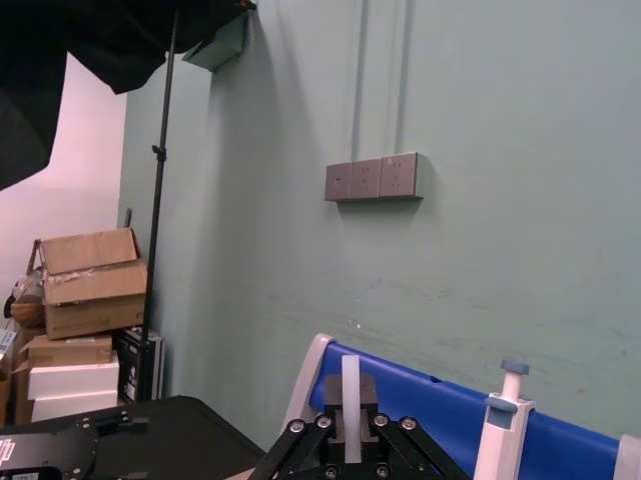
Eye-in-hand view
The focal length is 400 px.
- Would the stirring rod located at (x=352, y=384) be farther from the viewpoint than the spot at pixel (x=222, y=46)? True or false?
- false
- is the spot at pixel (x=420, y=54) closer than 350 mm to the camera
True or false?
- false
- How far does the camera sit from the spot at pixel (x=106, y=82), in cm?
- It's roughly 116.2 cm from the lens.
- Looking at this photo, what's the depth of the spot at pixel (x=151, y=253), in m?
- That's 1.228 m.
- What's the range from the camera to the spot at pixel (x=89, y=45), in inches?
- About 42.8 in from the camera.
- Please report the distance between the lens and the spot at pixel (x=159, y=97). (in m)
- Its depth is about 2.084 m.
